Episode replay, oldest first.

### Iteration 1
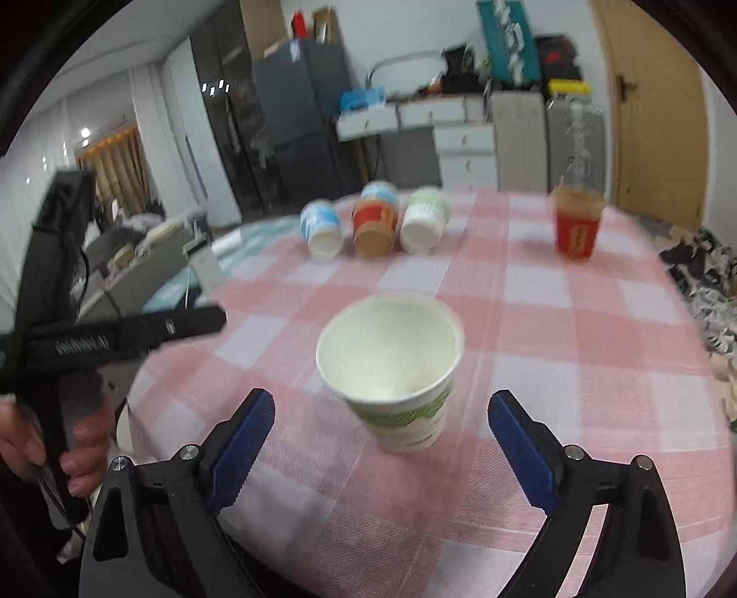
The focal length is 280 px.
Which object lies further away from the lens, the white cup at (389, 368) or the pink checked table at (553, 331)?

The pink checked table.

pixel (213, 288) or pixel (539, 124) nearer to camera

Pixel (213, 288).

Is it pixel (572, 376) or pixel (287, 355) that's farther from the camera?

Pixel (287, 355).


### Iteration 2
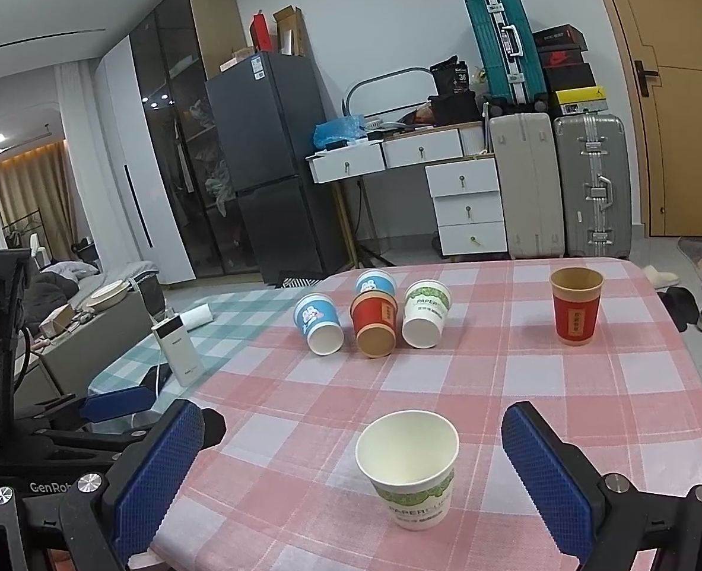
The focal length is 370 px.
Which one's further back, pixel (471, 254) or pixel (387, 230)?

Pixel (387, 230).

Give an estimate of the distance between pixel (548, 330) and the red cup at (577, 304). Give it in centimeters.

8.9 cm.

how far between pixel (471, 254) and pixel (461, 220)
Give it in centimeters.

20.6 cm.

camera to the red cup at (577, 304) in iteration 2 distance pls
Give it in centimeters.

38.0 cm.

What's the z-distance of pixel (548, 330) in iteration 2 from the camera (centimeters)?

45.9 cm.

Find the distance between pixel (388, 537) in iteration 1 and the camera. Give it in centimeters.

13.0 cm.

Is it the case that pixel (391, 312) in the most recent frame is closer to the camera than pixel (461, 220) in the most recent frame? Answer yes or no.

Yes.

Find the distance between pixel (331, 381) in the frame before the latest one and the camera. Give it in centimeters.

13.2 cm.

